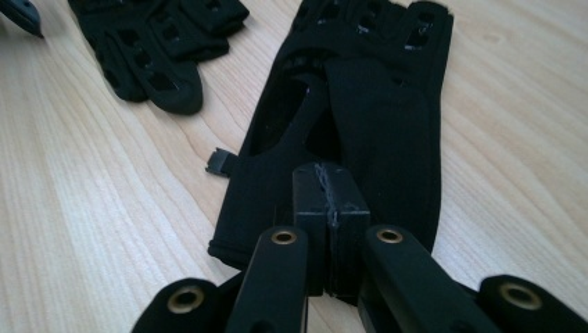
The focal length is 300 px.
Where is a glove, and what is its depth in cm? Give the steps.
Position in the image: (348, 113)
Edge pixels: (250, 128), (438, 141)
Apparent size = √((438 - 250)² + (141 - 128)²) = 188 px
True size ≈ 9.4 cm
Distance = focal length · true size / apparent size = 300 · 9.4 / 188 = 15.0 cm
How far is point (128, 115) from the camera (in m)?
0.174
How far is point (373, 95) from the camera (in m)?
0.161
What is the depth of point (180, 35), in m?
0.186
